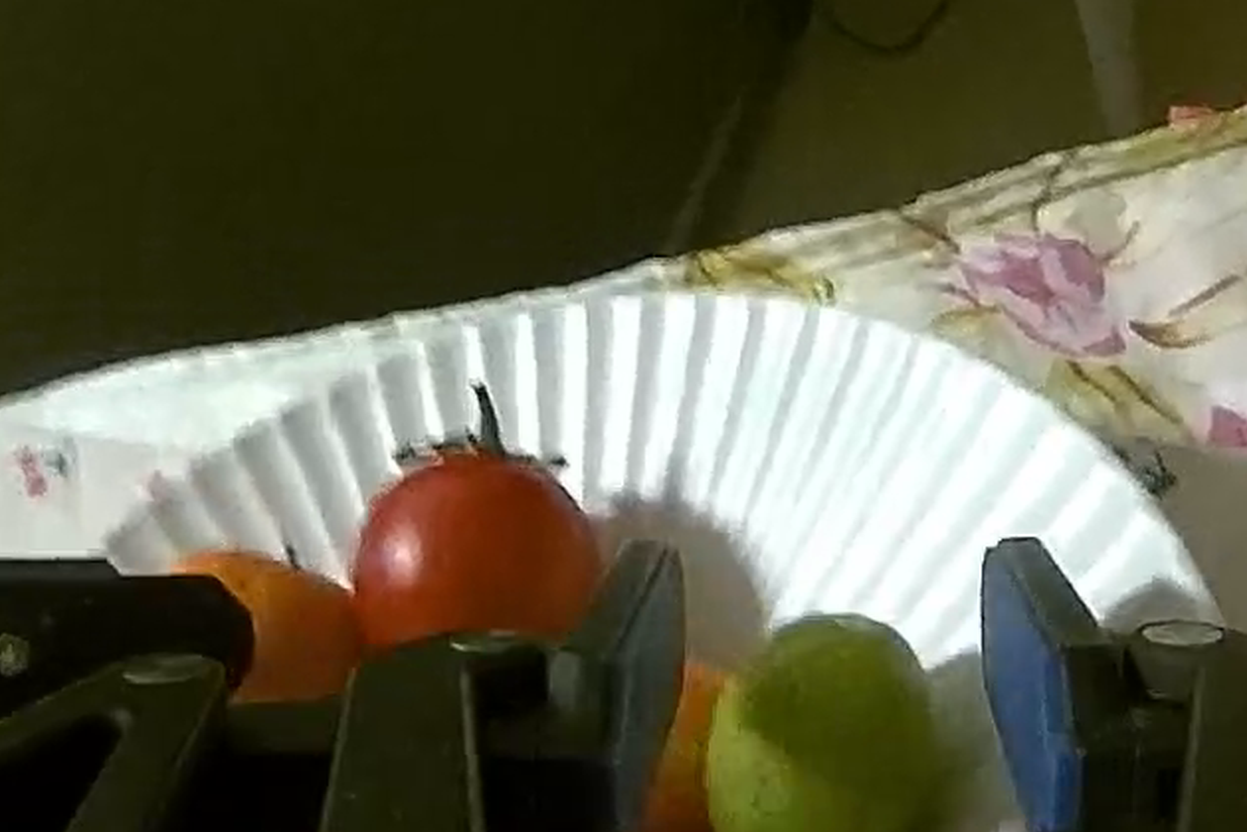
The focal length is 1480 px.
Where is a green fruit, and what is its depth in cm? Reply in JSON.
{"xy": [818, 757], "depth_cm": 16.0}
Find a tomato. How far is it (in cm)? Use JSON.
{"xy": [478, 533], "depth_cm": 19.8}
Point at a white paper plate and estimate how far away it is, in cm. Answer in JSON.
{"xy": [818, 462], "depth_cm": 21.4}
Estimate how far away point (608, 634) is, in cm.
11.1
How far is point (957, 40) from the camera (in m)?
1.026
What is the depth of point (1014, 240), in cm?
29.5
